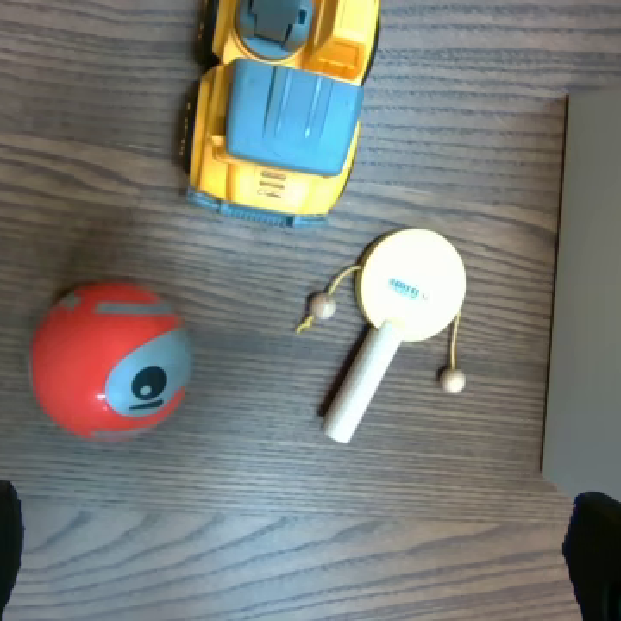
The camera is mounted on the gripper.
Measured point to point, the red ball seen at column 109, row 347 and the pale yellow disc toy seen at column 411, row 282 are 5.1 in apart.
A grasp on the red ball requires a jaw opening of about 2.1 in.
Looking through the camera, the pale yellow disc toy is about 9.7 in away.
